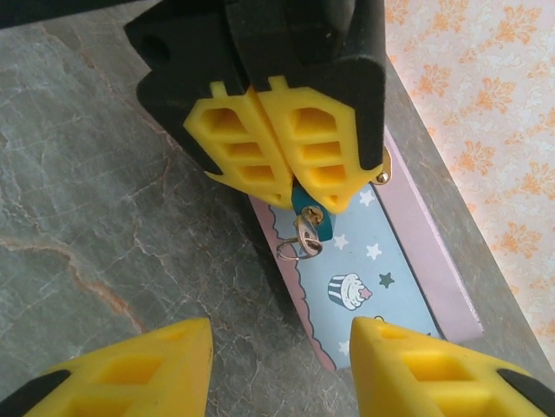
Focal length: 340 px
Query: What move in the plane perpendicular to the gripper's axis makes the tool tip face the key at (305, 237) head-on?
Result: Lining up the fingers on the key at (305, 237) means moving them 0.9 cm to the right and 0.6 cm up.
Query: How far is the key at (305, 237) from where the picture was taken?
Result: Measured from the camera, the key at (305, 237) is 12.8 cm away.
